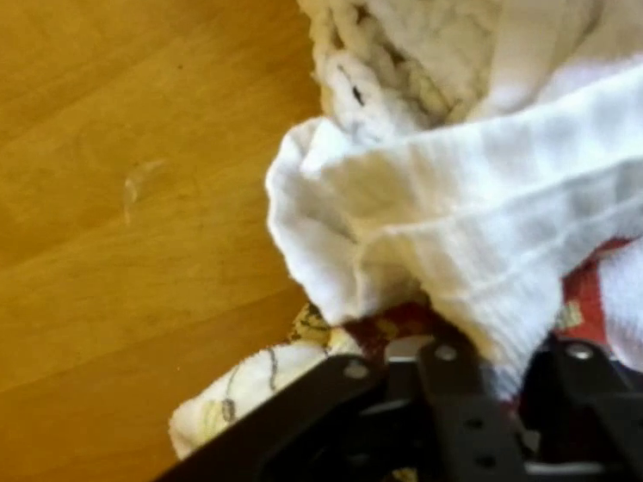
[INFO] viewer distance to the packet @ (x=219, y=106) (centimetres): Not in this picture.
